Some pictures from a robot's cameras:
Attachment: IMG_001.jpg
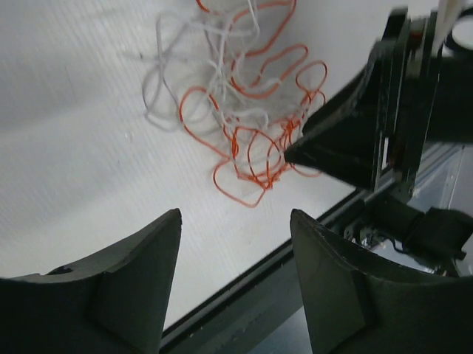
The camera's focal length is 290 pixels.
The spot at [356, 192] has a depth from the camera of 46 centimeters.
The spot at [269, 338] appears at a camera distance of 48 centimeters.
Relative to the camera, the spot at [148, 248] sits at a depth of 10 centimeters.
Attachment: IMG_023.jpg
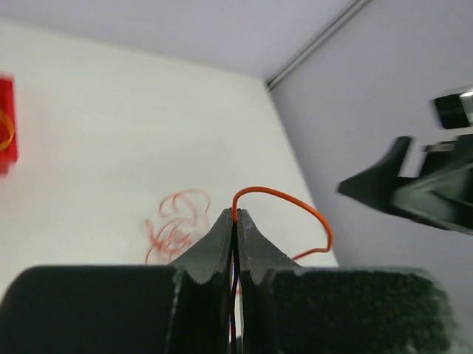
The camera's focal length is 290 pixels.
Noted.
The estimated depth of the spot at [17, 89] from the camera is 50 centimeters.
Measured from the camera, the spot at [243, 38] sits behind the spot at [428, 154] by 46 centimeters.
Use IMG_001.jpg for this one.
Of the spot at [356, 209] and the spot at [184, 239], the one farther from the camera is the spot at [356, 209].
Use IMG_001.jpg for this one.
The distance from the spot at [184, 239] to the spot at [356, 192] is 29 centimeters.
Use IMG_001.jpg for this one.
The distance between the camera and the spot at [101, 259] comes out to 8 centimeters.
